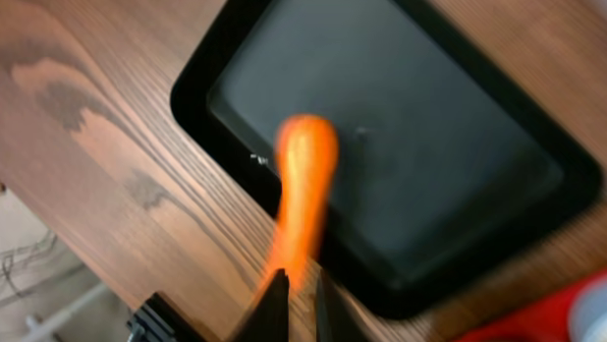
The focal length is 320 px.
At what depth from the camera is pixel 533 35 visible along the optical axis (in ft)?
0.694

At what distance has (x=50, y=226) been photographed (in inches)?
16.00

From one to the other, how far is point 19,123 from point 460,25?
0.471m

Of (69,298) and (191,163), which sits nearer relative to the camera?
(191,163)

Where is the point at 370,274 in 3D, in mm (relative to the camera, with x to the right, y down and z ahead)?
(63, 96, 295)

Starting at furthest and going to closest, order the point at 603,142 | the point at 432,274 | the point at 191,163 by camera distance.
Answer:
the point at 191,163, the point at 432,274, the point at 603,142

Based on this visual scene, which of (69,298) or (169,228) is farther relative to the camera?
(69,298)

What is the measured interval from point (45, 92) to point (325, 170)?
32.7 centimetres

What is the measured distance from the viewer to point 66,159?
367mm

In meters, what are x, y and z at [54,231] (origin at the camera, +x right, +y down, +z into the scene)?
(-0.320, 0.078, 0.407)

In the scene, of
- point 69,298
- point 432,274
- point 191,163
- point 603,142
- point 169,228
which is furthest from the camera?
point 69,298

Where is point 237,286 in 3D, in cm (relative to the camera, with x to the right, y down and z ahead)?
(-7.2, 12.6, 34.6)

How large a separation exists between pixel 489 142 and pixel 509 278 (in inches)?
4.66

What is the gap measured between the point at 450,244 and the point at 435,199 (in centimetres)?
4.2

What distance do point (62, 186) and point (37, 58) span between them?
0.475 feet

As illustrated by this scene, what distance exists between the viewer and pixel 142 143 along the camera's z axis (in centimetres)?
32.9

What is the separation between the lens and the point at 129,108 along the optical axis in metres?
0.322

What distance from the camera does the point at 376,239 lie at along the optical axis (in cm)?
28.2

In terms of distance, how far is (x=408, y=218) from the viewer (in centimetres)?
26.8

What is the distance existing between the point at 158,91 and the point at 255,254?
186mm

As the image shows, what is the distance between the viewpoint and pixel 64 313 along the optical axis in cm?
146.4

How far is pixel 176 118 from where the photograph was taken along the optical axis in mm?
262

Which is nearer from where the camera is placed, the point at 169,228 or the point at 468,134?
the point at 468,134
